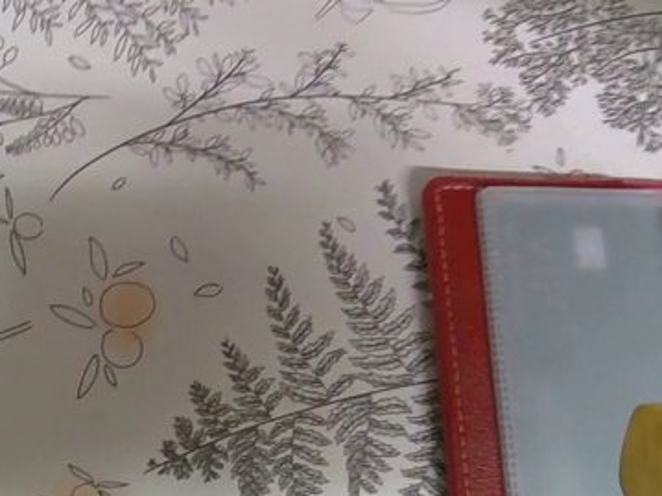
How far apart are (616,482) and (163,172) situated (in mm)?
133

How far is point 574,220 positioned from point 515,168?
2.1 cm

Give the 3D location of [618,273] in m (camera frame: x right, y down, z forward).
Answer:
(0.073, 0.006, 0.194)

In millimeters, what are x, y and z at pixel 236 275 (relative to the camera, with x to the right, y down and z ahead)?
(-23, 7, 177)

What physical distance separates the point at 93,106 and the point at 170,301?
0.175 ft

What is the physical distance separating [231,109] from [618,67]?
0.381ft

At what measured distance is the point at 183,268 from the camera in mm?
174

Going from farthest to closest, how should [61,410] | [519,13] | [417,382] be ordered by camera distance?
[519,13] → [417,382] → [61,410]

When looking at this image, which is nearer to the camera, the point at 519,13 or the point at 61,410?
the point at 61,410

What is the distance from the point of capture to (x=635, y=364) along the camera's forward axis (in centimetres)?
19.1

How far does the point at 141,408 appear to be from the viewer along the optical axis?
166mm

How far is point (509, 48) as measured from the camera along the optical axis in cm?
20.8

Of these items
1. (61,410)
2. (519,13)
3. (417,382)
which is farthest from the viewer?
(519,13)

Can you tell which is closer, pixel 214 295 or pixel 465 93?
pixel 214 295

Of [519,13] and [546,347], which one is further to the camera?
[519,13]

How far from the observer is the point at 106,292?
168mm

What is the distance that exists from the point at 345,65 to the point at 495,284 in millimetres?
70

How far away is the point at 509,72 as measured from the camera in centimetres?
20.7

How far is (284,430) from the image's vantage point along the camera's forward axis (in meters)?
0.173

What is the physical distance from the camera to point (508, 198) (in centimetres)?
18.7

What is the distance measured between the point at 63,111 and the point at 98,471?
0.283ft

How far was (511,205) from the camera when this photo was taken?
18.7cm

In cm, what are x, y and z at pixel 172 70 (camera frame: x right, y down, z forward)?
(-4.1, -4.6, 18.2)
